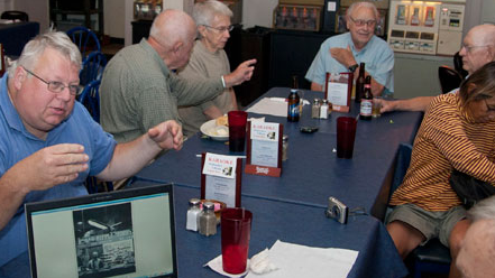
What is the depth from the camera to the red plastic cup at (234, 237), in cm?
169.9
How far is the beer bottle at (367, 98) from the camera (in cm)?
351.0
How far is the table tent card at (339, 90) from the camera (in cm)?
375.4
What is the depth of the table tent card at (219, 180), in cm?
209.2
